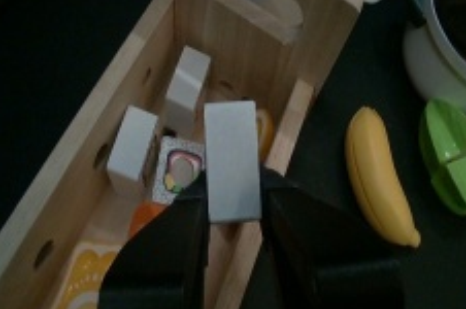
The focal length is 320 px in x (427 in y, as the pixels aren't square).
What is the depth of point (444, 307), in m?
0.241
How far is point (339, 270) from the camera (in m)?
0.073
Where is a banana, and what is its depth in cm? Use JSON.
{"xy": [378, 176], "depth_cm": 23.9}
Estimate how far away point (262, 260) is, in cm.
23.5
